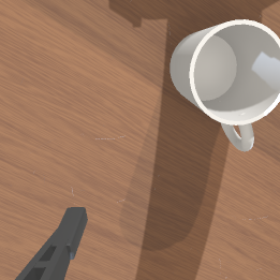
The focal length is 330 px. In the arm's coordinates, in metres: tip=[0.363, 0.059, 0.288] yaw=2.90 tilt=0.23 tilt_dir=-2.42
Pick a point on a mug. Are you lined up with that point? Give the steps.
Mug: at (232, 74)
Where the gripper would land: (158, 112)
Error right in the image: about 0.078 m
Error up in the image: about 0.036 m
Image right, in the arm's axes = (cos(yaw), sin(yaw)) = (cos(2.90), sin(2.90)) = (-0.971, 0.239)
Image up, in the arm's axes = (-sin(yaw), cos(yaw)) = (-0.239, -0.971)
Move = error right * image right + error up * image up = 0.078 * (-0.971, 0.239) + 0.036 * (-0.239, -0.971) = (-0.084, -0.016) m
New position = tip + move = (0.363, 0.059) + (-0.084, -0.016) = (0.279, 0.043) m
Distance to move = sqrt((-0.084)^2 + (-0.016)^2) = 0.086 m
Lined up (within 0.02 m)? 0.086 >= 0.02, so no
